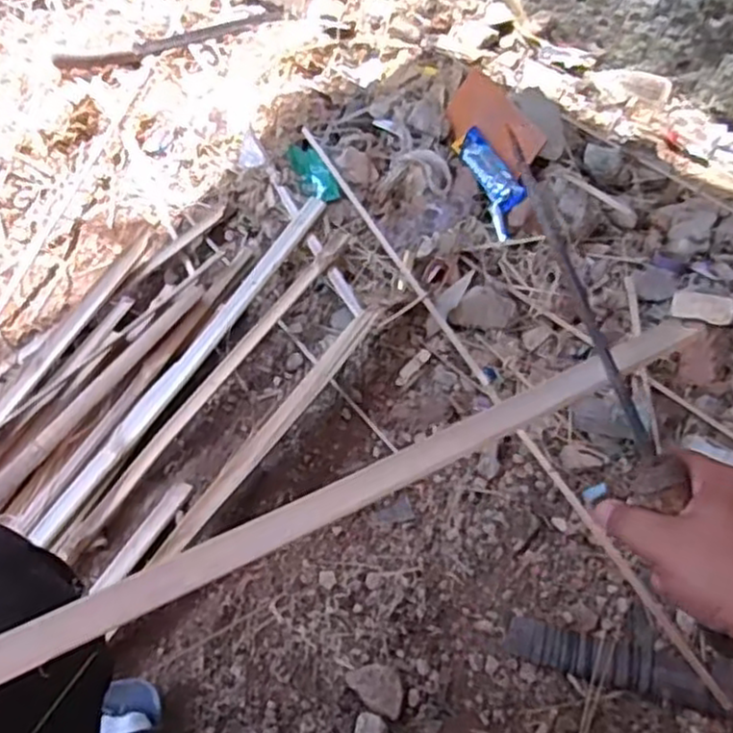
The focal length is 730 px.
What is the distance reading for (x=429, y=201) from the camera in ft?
3.610

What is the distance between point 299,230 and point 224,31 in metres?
0.468

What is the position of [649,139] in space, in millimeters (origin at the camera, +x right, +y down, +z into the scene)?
(493, -394, 1278)

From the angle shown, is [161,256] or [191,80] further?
[191,80]

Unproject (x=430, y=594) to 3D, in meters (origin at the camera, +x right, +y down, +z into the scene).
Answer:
(0.073, 0.260, 0.835)

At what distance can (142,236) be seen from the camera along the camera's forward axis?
3.475ft

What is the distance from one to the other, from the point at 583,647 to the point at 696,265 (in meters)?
0.620

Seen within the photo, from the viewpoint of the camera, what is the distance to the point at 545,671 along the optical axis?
79.6 cm

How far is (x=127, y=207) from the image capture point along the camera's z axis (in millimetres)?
1111

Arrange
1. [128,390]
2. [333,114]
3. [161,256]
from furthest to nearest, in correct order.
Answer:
[333,114], [161,256], [128,390]

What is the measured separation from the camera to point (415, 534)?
0.869 meters

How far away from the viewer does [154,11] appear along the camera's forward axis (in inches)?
51.15

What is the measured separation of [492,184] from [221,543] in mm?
830

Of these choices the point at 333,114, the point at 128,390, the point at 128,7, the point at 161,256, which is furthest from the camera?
the point at 128,7

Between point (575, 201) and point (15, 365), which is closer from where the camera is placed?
point (15, 365)

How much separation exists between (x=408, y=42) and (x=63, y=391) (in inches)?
34.91

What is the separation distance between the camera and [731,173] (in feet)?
4.121

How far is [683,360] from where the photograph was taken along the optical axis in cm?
99.6

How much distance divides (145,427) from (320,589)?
28.7cm

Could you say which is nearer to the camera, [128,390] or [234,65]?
[128,390]

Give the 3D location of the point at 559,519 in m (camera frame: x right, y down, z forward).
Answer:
(0.236, 0.188, 0.897)

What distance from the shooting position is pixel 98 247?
1.084 m

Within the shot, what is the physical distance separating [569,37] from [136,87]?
0.817 meters
